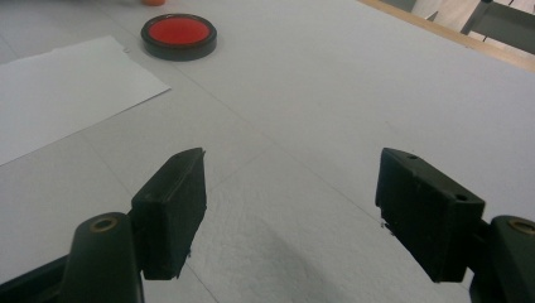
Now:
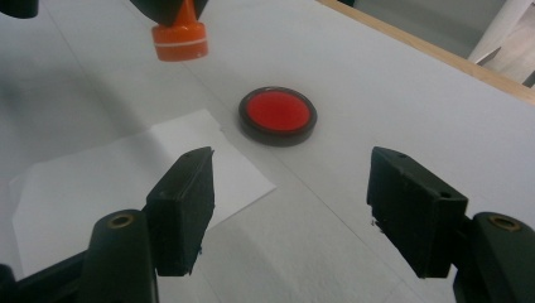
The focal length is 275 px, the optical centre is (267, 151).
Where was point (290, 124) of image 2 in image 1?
[189, 40]
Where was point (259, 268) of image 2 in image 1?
[148, 143]
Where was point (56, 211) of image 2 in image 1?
out of view
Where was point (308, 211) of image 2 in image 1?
[200, 104]
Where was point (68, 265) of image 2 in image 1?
on the gripper
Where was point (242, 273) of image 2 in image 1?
[132, 148]
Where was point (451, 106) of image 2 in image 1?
[348, 28]
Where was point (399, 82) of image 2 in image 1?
[305, 12]
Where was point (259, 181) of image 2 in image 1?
[157, 85]
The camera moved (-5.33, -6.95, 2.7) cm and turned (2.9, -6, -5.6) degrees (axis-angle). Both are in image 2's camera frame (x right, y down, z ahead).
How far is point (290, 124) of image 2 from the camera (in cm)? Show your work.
Same point in image 1: (189, 40)
Lens distortion: small
Corrected for the turn = (189, 40) rotated by (-2.9, 6, 5.6) degrees = (230, 53)
Disparity in y = 53 - 124 = -71 px
Pixels from centre = 53 - 151 = -98 px
Depth = (focal length · move down - pixels from centre · move ahead) / disparity = (275 · (-6.95) - (-98) · 2.7) / (-71) = (-1911.25 - (-264.6)) / (-71) = -1646.65 / (-71) = 23.2 cm
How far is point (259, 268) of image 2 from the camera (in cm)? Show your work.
Same point in image 1: (148, 143)
Lens distortion: small
Corrected for the turn = (148, 143) rotated by (-2.9, 6, 5.6) degrees = (182, 147)
Disparity in y = 147 - 268 = -121 px
Pixels from centre = 147 - 151 = -4 px
Depth = (focal length · move down - pixels from centre · move ahead) / disparity = (275 · (-6.95) - (-4) · 2.7) / (-121) = (-1911.25 - (-10.8)) / (-121) = -1900.45 / (-121) = 15.7 cm
